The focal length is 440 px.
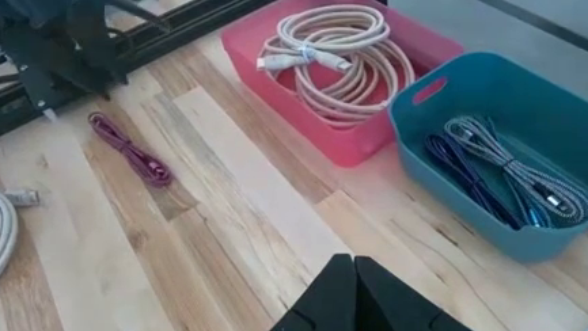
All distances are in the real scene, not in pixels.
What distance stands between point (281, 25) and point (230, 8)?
18.4 centimetres

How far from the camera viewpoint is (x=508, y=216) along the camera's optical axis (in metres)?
0.39

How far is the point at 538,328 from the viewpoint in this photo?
0.34 meters

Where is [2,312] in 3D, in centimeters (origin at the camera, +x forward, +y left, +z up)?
(43.4, 28.7, -14.5)

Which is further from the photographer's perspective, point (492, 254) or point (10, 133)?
point (10, 133)

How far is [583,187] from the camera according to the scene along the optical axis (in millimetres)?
405

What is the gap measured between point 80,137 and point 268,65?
10.76 inches

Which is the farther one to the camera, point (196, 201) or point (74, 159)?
point (74, 159)

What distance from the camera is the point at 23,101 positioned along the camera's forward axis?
0.63m

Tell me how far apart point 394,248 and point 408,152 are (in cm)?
9.2

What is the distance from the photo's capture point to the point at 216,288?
1.361ft

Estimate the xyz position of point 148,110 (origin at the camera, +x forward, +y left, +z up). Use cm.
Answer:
(60.6, 19.4, 7.3)

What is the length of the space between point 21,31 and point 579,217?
2.177 feet

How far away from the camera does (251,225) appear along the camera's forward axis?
17.95 inches

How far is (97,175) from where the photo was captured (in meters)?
0.54

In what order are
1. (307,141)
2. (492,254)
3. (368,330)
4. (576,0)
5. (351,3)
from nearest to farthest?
(368,330) < (492,254) < (307,141) < (351,3) < (576,0)

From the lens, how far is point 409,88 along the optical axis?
437 mm

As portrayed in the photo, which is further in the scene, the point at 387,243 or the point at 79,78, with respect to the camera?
the point at 79,78

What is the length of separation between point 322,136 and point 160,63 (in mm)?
326

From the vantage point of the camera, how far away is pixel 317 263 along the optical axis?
0.41 m

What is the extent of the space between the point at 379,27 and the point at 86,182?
392 mm

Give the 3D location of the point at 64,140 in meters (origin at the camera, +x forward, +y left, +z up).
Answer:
(0.594, 0.301, 0.032)

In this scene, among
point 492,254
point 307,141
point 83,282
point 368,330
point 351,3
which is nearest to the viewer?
point 368,330
